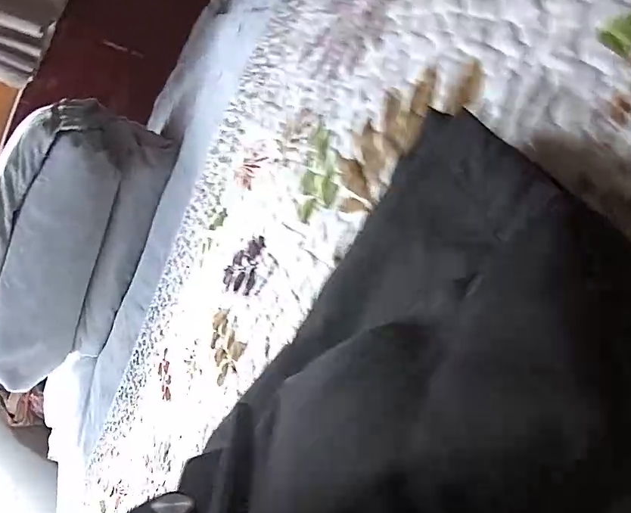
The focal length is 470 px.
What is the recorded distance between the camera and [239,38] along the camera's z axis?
848 mm

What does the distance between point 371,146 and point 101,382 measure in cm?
100.0

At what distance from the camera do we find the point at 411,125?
26.1cm

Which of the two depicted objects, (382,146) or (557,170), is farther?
(382,146)

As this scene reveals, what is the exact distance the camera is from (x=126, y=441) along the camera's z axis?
2.360 ft

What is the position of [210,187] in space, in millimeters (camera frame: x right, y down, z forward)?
(-152, -103, 665)

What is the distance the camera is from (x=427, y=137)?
0.745 feet

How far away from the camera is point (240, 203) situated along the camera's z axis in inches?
19.86

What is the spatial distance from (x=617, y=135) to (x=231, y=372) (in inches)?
13.51

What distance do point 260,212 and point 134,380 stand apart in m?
0.521

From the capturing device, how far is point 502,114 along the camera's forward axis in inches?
7.85

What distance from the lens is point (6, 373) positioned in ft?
3.188

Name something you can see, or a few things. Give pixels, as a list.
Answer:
- pants [495, 312]

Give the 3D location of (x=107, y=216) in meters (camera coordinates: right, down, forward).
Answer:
(-0.461, -0.095, 0.966)

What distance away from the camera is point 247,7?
0.911 meters

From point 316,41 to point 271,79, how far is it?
0.348 ft

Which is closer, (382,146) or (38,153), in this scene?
(382,146)
